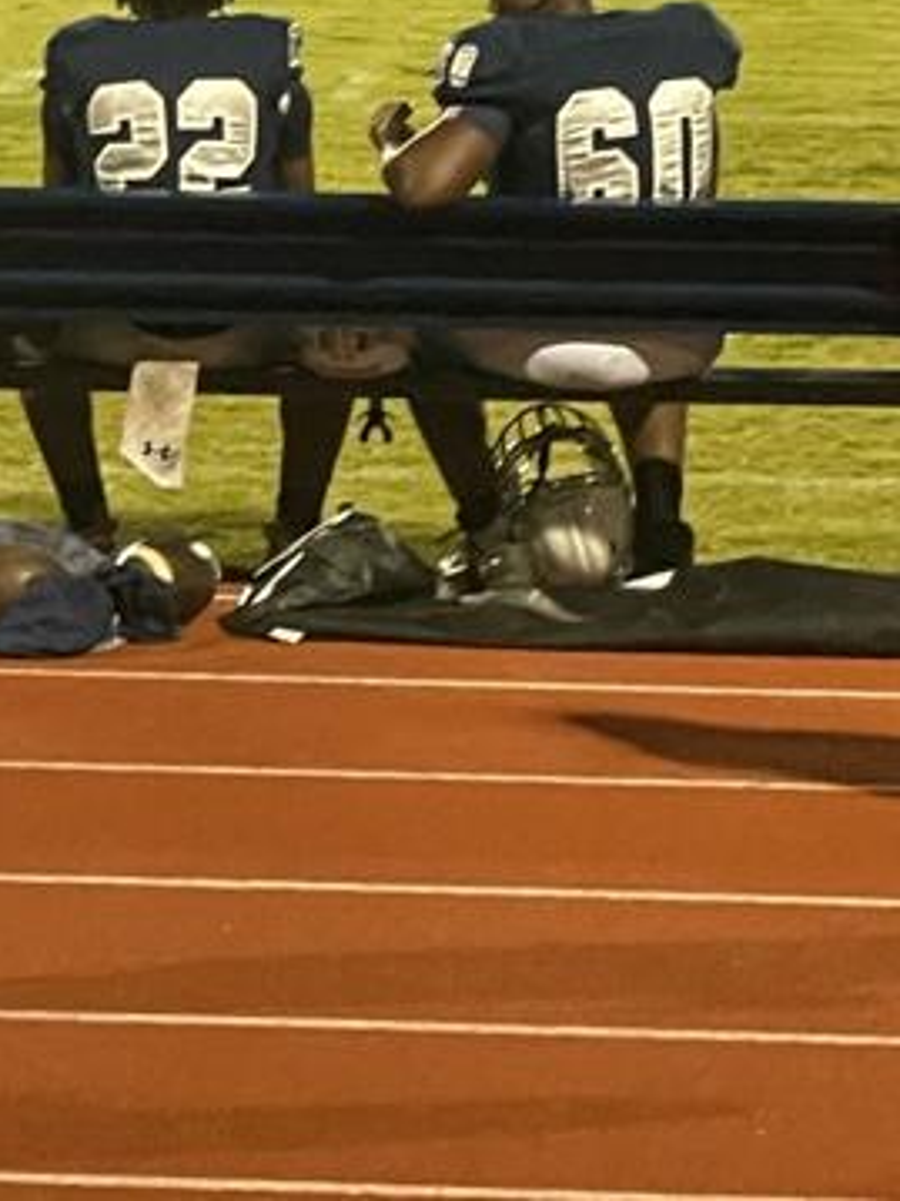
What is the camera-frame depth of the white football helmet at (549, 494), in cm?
949.2
